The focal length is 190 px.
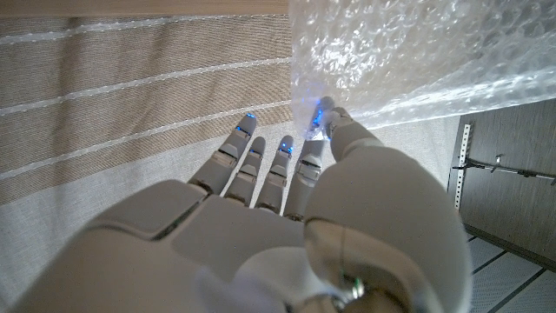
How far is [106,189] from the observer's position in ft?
1.568

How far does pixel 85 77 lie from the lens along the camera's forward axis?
16.23 inches

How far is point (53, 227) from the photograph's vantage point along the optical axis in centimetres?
45.8

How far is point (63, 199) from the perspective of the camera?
17.80 inches

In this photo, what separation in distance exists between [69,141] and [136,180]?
0.148m

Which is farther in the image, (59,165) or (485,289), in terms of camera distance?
(485,289)

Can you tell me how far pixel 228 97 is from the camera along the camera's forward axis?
1.729 ft

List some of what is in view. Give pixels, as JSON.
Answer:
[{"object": "bubble wrap", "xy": [408, 52]}]

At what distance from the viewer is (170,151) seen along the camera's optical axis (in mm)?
509

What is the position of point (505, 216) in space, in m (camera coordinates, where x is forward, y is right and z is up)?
(1.587, 1.837, -0.400)

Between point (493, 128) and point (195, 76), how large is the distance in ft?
7.268

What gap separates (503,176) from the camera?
156.0 cm

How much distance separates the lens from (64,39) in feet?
1.280

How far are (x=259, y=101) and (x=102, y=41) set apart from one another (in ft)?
1.171

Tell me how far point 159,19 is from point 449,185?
8.098 ft

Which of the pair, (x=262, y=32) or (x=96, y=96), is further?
(x=262, y=32)

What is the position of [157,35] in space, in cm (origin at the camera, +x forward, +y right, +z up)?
(44.3, -28.4, 27.1)
